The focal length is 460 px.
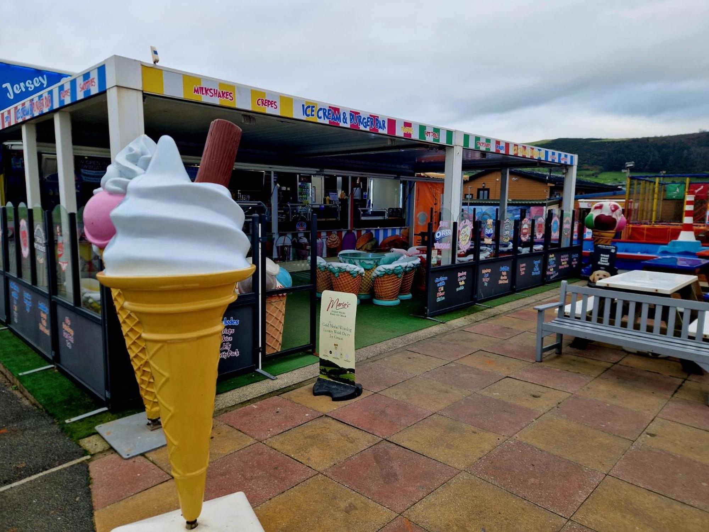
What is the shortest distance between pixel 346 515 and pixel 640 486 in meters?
2.05

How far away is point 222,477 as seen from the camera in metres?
3.21

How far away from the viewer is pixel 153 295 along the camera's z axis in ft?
5.15

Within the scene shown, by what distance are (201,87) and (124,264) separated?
377 cm

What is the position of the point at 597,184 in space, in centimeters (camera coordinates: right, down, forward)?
(1729, -581, 3266)

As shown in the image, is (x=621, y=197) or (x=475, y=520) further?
(x=621, y=197)

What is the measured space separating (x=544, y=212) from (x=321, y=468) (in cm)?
925

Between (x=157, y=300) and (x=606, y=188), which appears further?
(x=606, y=188)

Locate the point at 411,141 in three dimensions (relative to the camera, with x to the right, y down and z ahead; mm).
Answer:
(1017, -2221, 8203)

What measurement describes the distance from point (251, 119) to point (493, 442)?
486 cm

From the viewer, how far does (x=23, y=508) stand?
2.94 meters

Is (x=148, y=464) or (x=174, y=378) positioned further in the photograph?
(x=148, y=464)

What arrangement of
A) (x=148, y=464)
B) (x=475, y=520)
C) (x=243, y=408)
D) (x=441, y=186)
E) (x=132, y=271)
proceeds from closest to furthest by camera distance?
1. (x=132, y=271)
2. (x=475, y=520)
3. (x=148, y=464)
4. (x=243, y=408)
5. (x=441, y=186)

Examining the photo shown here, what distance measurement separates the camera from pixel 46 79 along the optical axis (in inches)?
360

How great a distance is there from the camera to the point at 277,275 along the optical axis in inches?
231

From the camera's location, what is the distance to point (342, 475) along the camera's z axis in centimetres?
326

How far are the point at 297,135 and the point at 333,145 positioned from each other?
1.40 metres

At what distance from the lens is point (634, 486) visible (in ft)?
10.4

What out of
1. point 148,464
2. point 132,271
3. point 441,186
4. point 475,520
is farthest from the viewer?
point 441,186

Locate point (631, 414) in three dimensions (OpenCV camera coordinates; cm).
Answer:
(259, 139, 430)

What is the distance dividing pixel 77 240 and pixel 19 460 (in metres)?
2.00

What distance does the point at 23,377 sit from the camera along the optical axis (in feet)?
16.6

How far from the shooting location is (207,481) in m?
3.17
